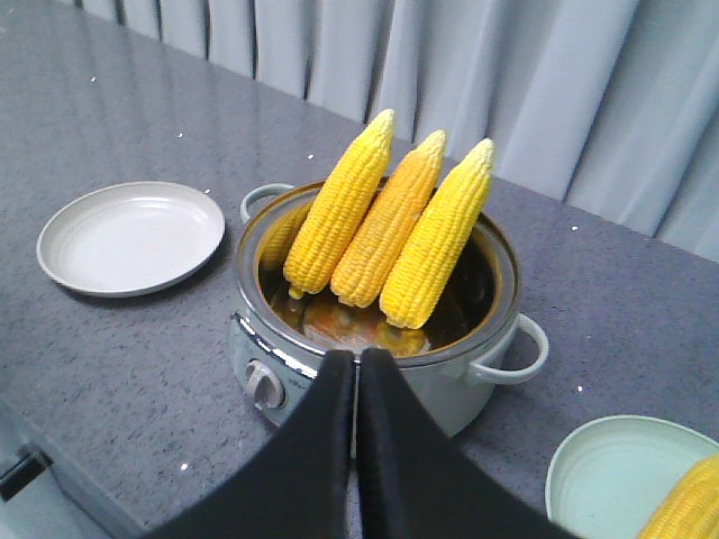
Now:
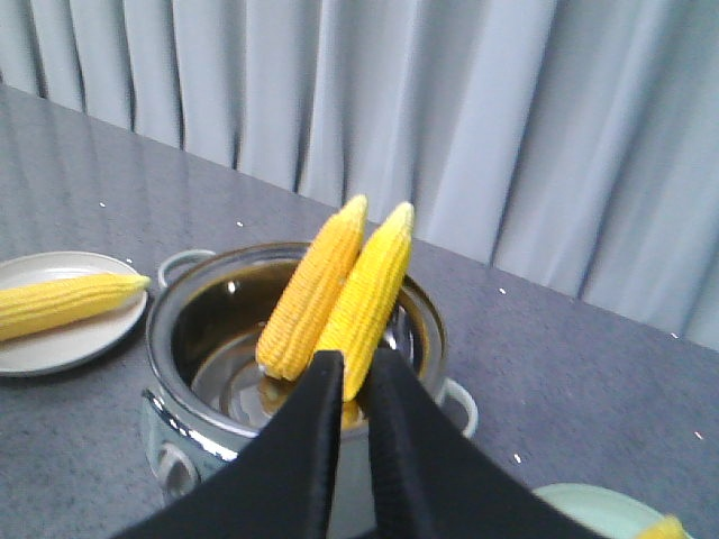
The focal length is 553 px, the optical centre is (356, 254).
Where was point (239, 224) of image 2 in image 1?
[310, 156]
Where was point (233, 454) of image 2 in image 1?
[312, 372]
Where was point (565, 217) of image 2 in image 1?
[649, 153]
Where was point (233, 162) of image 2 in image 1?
[304, 92]
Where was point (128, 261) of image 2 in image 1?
[207, 191]
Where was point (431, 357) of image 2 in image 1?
[504, 292]
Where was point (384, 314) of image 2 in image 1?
[457, 250]
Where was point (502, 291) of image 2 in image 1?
[575, 228]
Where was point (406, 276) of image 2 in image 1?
[480, 213]
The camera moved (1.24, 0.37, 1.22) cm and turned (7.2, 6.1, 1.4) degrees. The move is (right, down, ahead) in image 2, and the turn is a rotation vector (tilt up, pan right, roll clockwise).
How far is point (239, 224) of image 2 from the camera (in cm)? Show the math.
In image 1: (310, 156)
Lens distortion: small
Without the rotation = (310, 156) rotated by (-7.2, -6.1, -1.4) degrees = (249, 227)
Shift in x = 249 - 239 = 10 px
Pixels from centre = 249 - 356 = -107 px
Depth = (focal length * move right - pixels from centre * move ahead) / shift = (553 * 1.24 - (-107) * 1.22) / 10 = (685.72 - (-130.54)) / 10 = 816.26 / 10 = 81.6 cm
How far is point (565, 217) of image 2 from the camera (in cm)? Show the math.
In image 1: (649, 153)
Lens distortion: small
Without the rotation = (649, 153) rotated by (-7.2, -6.1, -1.4) degrees = (572, 221)
Shift in x = 572 - 565 = 7 px, too small to triangulate
Estimated depth: about 72.9 cm
